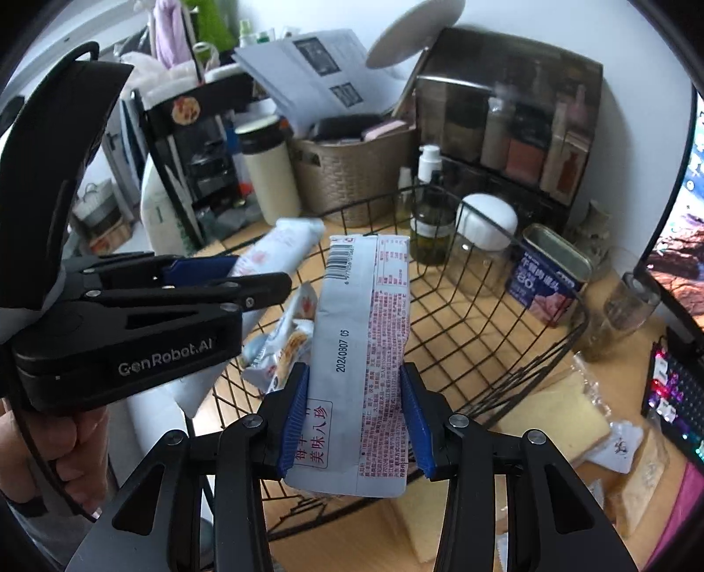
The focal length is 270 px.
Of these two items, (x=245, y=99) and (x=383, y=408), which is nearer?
(x=383, y=408)

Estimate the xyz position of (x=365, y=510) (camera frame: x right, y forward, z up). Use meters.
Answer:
(0.013, 0.173, -0.176)

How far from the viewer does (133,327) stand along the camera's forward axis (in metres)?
0.06

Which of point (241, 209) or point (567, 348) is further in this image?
point (241, 209)

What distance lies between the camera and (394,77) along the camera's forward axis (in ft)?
1.37

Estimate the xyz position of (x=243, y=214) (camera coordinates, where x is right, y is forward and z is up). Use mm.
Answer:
(-218, 511, 169)

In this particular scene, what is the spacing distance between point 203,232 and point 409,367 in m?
0.56

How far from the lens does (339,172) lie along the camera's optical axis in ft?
1.10

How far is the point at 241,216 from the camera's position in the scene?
1.676 feet

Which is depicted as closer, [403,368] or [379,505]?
[403,368]

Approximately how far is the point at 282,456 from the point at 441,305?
0.896 feet

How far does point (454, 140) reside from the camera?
11.88 inches

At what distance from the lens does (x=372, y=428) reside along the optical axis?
0.11 meters

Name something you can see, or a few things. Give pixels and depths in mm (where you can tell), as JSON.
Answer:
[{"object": "white barcode packet", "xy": [364, 352], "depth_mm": 125}, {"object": "black wire basket", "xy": [528, 352]}, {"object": "small snack packet", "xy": [286, 347]}]

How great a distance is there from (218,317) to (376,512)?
0.20 metres

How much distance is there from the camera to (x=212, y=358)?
0.08m

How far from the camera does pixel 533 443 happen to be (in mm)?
60

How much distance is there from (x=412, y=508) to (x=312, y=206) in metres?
0.44
